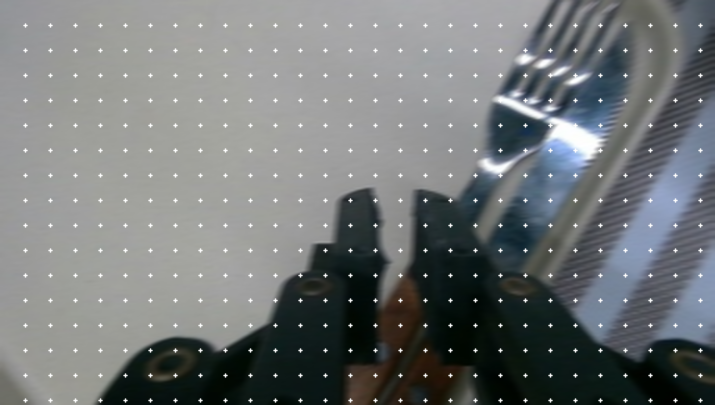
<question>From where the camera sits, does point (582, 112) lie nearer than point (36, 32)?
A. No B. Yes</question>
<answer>B</answer>
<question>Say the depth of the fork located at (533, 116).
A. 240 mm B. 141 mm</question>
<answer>B</answer>
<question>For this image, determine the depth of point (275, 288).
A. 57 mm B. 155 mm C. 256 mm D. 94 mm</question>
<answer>B</answer>
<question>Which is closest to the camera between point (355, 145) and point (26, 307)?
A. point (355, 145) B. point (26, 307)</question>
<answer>A</answer>
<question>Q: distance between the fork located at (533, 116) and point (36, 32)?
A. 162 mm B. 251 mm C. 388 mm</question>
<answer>B</answer>
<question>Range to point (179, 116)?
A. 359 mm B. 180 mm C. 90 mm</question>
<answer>B</answer>
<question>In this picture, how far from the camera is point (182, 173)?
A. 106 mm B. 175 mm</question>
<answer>B</answer>
